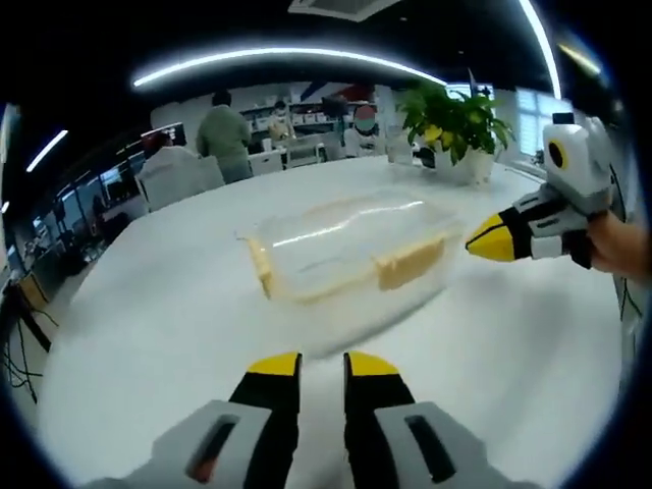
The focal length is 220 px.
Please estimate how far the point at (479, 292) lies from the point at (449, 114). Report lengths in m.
0.505

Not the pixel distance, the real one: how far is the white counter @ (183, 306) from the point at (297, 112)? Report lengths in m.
6.128

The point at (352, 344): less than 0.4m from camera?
yep

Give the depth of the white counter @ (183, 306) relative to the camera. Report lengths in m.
0.212

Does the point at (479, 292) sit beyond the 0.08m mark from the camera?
yep

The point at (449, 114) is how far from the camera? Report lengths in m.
0.413

